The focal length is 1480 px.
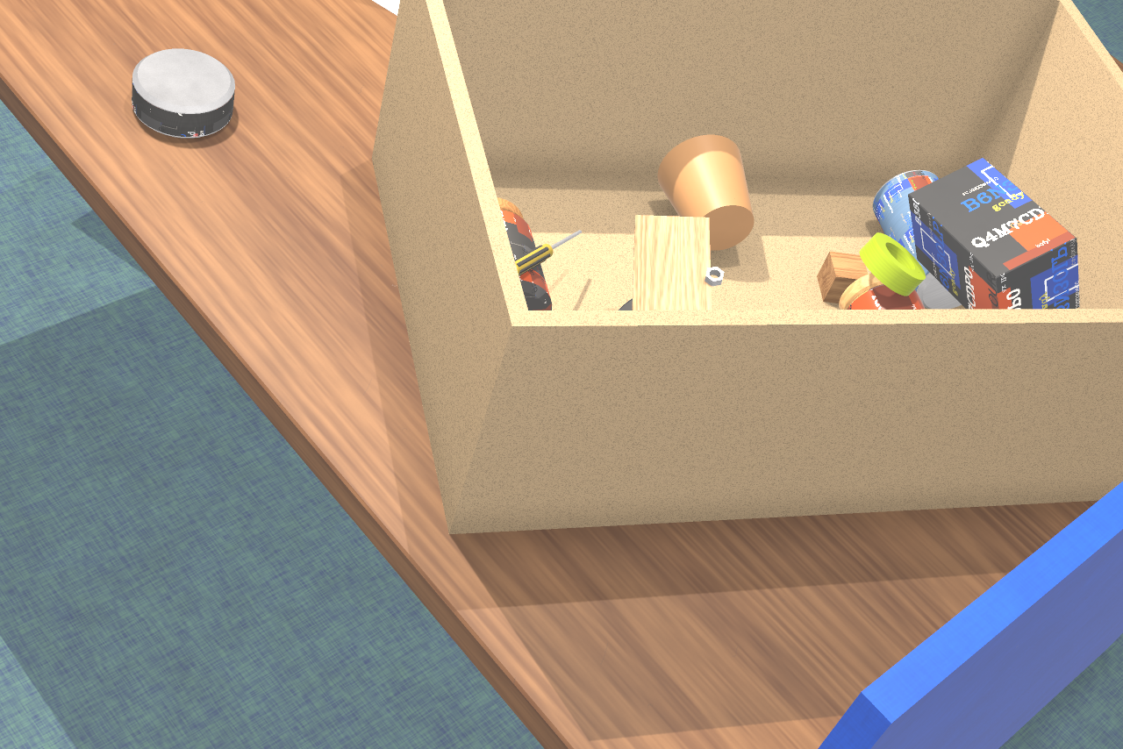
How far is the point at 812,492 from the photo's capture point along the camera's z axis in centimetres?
111.7

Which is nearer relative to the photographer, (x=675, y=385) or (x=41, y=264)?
(x=675, y=385)

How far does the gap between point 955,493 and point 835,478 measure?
4.75 inches

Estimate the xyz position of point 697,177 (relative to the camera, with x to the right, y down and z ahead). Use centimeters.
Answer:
(11.8, -17.0, 127.8)

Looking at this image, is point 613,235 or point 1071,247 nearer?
point 1071,247

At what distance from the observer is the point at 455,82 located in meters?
1.037

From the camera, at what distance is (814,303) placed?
1.303 metres

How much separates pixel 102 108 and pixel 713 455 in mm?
613

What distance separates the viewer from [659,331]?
3.045 ft

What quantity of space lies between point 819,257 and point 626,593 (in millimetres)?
435

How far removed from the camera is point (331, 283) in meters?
1.187

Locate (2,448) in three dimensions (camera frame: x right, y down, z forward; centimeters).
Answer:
(-70.5, 9.3, 186.1)

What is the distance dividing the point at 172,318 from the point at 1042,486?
1290 mm

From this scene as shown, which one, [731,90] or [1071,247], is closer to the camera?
[1071,247]

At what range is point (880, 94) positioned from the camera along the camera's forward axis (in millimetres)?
1355

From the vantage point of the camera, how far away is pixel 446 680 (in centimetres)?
179.1

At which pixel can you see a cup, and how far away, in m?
[709, 187], 1.270 m

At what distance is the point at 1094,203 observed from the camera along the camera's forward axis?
1275 mm

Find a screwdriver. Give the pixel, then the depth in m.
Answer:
(539,255), 1.143 m
